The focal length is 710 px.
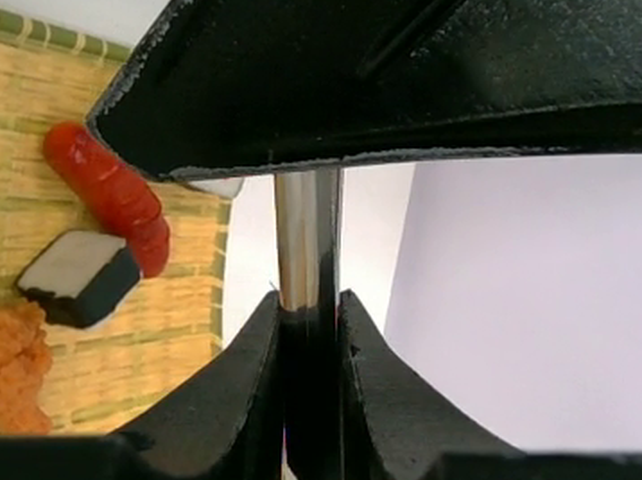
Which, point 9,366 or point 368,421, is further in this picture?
point 9,366

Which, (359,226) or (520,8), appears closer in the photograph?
(520,8)

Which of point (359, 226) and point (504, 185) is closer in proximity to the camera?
point (359, 226)

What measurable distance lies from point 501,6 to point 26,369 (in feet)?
0.825

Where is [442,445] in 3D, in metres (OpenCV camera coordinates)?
(0.013, 0.022, 0.076)

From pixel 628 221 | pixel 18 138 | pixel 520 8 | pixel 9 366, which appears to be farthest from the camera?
pixel 628 221

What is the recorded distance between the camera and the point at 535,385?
1.897 feet

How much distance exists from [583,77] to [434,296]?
1.859 feet

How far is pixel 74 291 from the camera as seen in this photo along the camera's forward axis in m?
0.290

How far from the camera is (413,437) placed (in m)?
0.078

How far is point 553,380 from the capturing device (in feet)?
1.879

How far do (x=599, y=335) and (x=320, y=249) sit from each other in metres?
0.510

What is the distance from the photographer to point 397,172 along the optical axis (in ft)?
2.077

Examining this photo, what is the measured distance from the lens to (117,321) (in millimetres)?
363

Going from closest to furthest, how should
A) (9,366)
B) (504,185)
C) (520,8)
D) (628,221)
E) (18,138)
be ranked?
(520,8)
(9,366)
(18,138)
(628,221)
(504,185)

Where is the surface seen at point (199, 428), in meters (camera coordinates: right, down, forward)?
(-0.014, 0.022, 0.081)

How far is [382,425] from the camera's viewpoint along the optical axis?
0.270 feet

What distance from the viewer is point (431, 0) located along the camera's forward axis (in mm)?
78

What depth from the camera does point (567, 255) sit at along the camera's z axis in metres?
0.588

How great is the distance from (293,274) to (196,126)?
1.22 inches

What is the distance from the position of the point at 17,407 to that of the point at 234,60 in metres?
0.242

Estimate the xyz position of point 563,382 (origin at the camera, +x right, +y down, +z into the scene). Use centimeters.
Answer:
(19.6, 11.5, 56.7)
